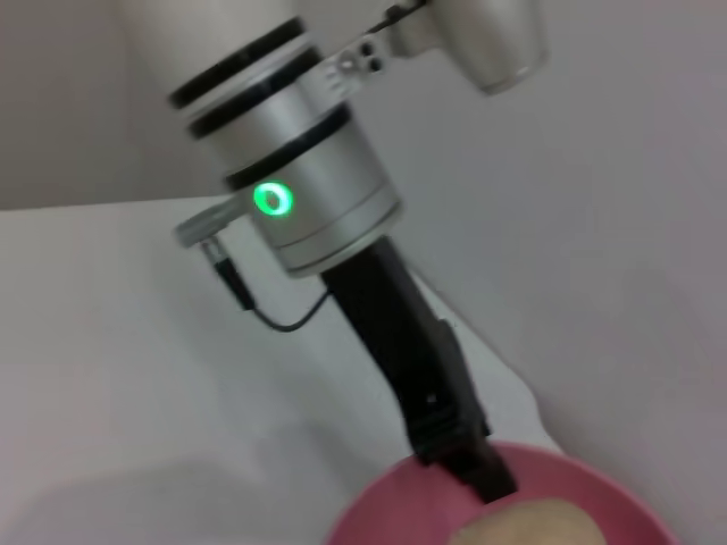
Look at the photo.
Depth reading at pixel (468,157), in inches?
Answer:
About 22.8 in.
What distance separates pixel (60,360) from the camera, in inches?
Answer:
About 19.5 in.
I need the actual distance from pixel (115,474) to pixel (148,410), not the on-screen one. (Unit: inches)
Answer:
About 2.2 in.
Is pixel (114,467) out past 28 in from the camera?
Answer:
No.
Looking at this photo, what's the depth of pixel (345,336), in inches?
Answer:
About 22.7 in.
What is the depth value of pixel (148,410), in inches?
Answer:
About 18.5 in.
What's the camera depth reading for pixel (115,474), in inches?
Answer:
About 16.7 in.
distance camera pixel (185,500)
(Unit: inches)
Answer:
About 16.4 in.
